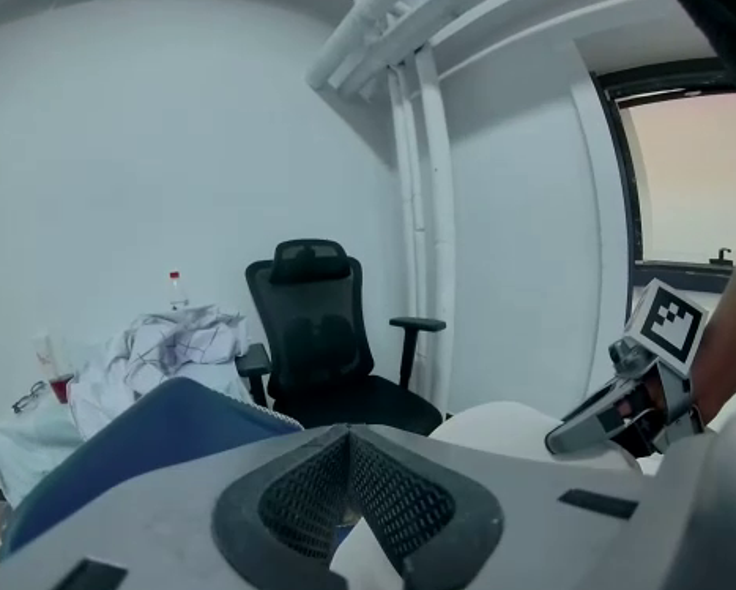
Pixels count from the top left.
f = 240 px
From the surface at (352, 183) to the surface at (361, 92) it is 628 millimetres.
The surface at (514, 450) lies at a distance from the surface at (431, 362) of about 877 millimetres.
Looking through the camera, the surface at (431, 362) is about 1051 millimetres away.
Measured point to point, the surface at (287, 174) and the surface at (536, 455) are 1228 millimetres apart.
